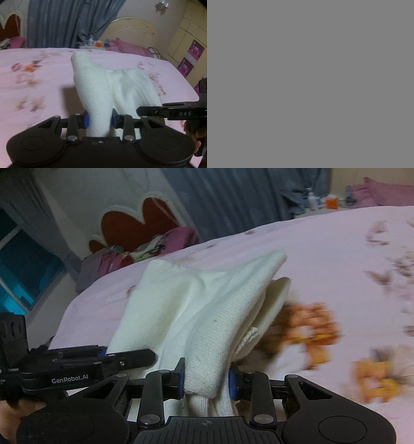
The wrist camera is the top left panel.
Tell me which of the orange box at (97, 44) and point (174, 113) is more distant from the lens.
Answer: The orange box at (97, 44)
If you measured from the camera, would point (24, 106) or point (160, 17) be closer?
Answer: Point (24, 106)
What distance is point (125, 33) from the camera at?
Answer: Roughly 146.4 centimetres
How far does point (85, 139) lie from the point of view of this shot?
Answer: Roughly 6.2 centimetres
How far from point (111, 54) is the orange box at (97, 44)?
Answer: Roughly 99.0 centimetres
